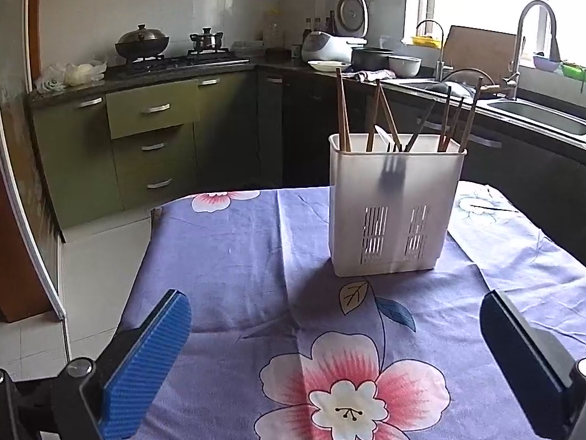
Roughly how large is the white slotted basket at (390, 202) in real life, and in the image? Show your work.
Actual size ≈ 14.0 cm
Edges: (329, 205), (452, 205)
Apparent size = 452 - 329 = 123 px
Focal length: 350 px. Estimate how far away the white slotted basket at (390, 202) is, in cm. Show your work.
Distance from the camera = focal length * actual size / apparent size = 350 * 14.0 / 123 = 39.8 cm
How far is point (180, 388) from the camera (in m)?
0.26
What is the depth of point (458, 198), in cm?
62.1
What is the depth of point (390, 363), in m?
0.30
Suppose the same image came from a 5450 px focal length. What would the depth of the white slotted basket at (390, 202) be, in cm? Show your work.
Distance from the camera = focal length * actual size / apparent size = 5450 * 14.0 / 123 = 620.3 cm
